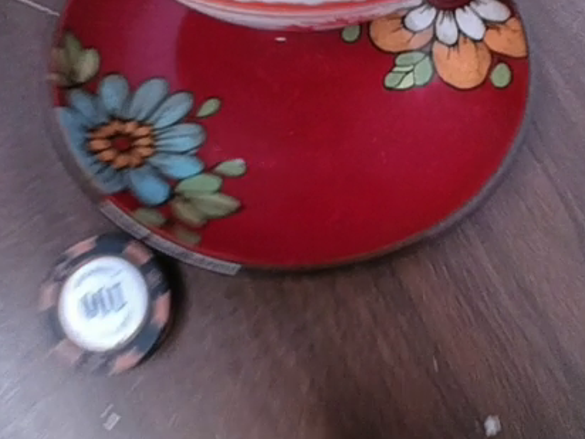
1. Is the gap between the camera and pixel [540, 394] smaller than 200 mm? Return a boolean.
true
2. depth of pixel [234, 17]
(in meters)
Somewhere near 0.108 m.
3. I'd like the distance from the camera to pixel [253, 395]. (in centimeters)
13.1 cm or so.
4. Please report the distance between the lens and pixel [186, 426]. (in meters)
Roughly 0.128 m from the viewpoint.
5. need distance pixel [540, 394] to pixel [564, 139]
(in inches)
Around 3.4 in, point to point.
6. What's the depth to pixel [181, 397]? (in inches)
I'd say 5.1 in.
